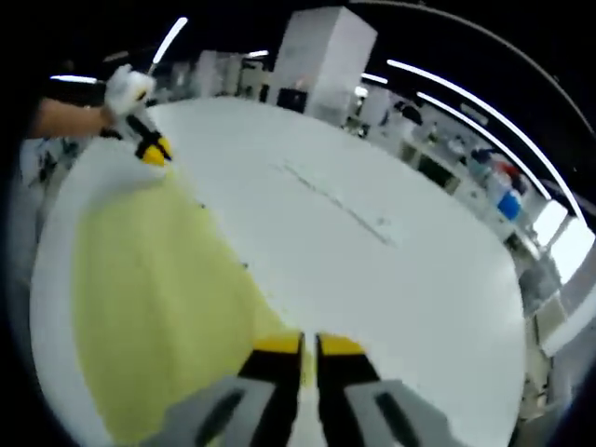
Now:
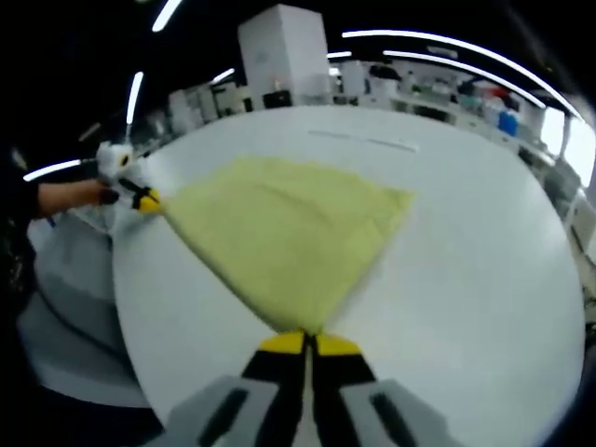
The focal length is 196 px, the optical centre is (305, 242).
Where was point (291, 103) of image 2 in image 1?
[302, 109]
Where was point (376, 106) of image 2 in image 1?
[384, 144]
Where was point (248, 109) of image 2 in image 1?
[261, 97]
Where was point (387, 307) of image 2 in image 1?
out of view
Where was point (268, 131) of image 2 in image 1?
[237, 138]
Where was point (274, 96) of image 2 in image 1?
[291, 93]
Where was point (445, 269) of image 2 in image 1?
out of view
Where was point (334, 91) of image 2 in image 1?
[351, 111]
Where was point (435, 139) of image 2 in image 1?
[428, 223]
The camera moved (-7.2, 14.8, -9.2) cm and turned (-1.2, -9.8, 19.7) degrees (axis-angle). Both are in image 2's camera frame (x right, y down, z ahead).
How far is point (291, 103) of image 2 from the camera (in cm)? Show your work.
Match in image 1: (302, 109)
Lens distortion: too large to triangulate
Depth by eye ≈ 228.0 cm
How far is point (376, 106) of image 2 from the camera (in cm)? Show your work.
Match in image 1: (384, 144)
Lens distortion: too large to triangulate
Depth by eye ≈ 179.3 cm
